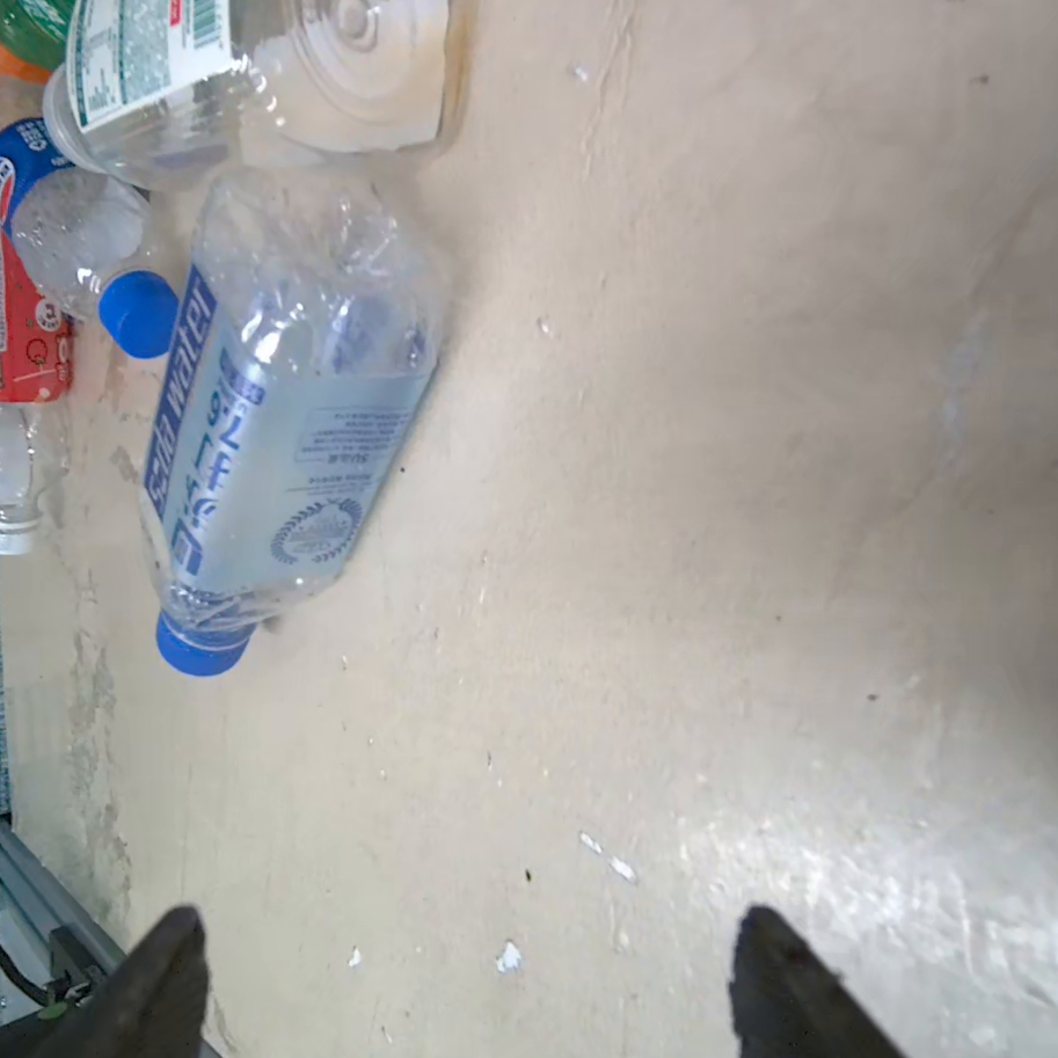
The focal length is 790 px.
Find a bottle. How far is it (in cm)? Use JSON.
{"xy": [309, 326], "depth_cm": 17.7}
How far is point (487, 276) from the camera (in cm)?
20.1
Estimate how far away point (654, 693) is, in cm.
16.8
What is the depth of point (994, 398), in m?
0.120
